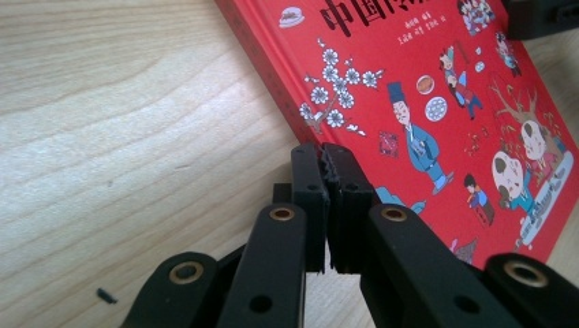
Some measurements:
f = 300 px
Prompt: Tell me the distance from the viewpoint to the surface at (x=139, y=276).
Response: About 8.3 centimetres.

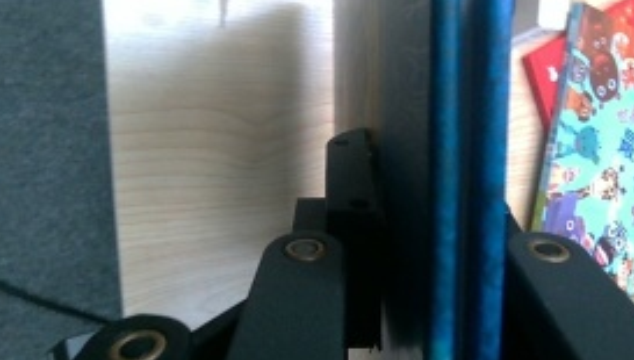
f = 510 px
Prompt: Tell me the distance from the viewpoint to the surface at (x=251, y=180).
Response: About 34.9 centimetres.

